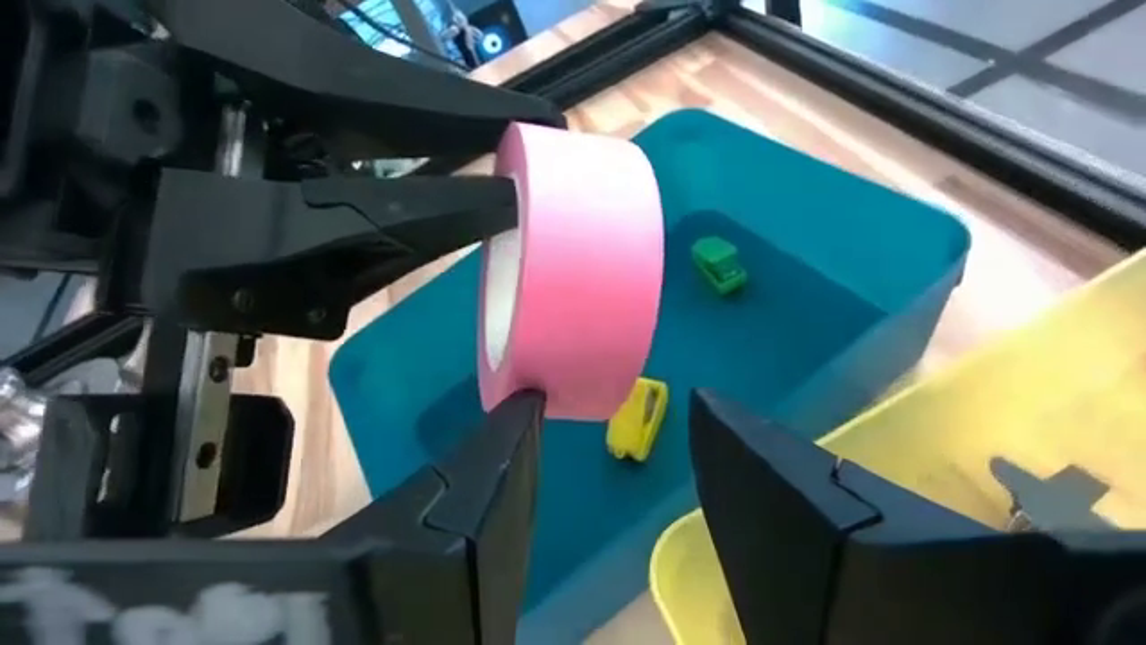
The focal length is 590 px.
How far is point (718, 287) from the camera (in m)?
0.331
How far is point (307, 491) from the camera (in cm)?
35.8
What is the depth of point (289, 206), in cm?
12.0
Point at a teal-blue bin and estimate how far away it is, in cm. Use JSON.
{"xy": [860, 269], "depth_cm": 29.4}
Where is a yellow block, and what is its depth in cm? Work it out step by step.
Location: (638, 418)
Edge pixels: (620, 460), (652, 378)
Size in pixels = sqrt((652 - 620)**2 + (460 - 378)**2) = 88 px
Real size ~ 4.3 cm
Depth = focal length * real size / size in pixels = 590 * 4.3 / 88 = 28.8 cm
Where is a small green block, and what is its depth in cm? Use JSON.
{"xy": [718, 266], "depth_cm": 32.9}
